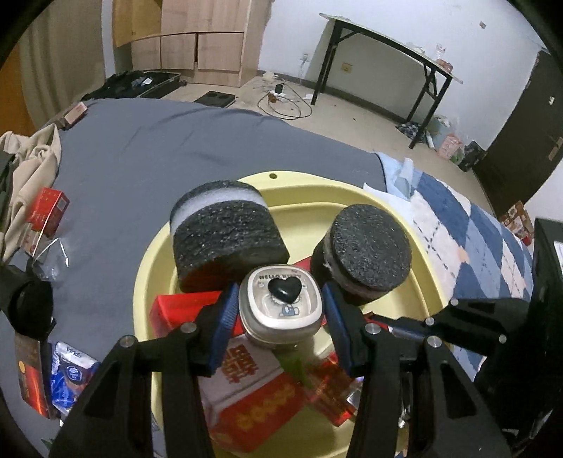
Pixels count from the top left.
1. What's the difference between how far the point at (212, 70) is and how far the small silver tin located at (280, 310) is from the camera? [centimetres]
110.4 centimetres.
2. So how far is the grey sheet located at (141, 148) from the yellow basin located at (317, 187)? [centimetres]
22.3 centimetres.
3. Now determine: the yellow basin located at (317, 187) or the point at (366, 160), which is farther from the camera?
The point at (366, 160).
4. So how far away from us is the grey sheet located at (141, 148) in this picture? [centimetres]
22.4 centimetres.
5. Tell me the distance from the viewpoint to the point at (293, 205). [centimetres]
19.9 centimetres.
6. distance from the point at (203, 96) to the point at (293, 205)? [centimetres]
130.7 centimetres.
